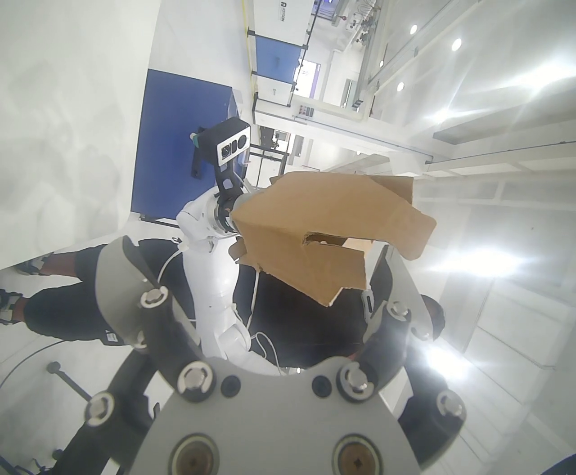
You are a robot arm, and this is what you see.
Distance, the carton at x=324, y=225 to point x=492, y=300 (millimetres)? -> Approximately 5853 mm.
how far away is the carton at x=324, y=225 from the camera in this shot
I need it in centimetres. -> The depth is 12.9 cm.
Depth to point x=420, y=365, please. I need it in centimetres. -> Depth: 7.1 cm.
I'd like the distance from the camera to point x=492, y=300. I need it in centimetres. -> Somewhere near 400.9 cm.
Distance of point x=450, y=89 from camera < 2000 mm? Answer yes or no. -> no
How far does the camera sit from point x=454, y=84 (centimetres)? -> The camera is 391.2 cm from point x=454, y=84.
